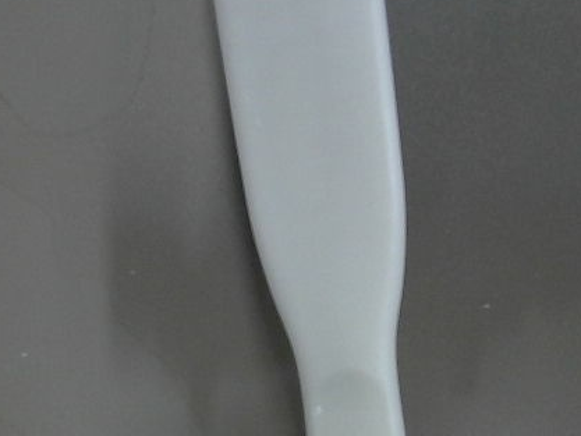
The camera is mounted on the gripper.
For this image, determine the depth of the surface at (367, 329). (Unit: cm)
16.6 centimetres
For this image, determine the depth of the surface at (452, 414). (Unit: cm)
20.8 centimetres
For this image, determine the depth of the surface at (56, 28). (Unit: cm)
20.8 centimetres
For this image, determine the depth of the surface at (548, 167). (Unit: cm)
20.2 centimetres
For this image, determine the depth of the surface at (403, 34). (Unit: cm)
20.2 centimetres
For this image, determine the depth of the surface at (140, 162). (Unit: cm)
20.8 centimetres
